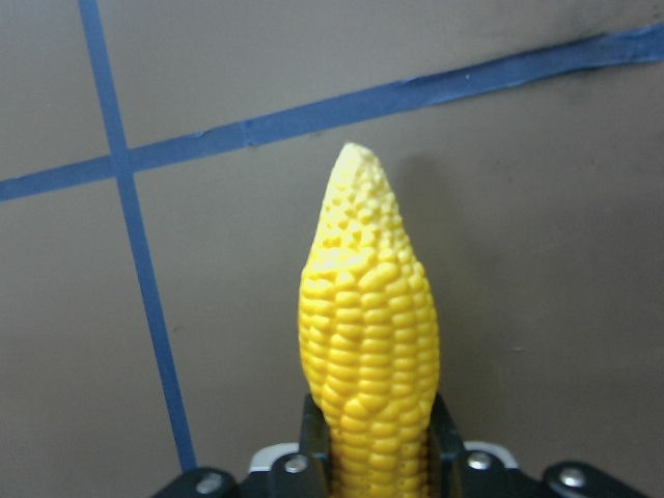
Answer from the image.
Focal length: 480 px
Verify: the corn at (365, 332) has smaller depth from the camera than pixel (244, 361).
yes
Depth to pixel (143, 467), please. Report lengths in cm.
23.6 centimeters or so.
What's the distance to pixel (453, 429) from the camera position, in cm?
13.1 centimeters.
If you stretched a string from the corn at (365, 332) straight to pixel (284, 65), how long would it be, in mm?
Just about 103 millimeters.
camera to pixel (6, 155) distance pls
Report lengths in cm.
Roughly 23.3 centimeters.
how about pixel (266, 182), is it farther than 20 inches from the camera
no
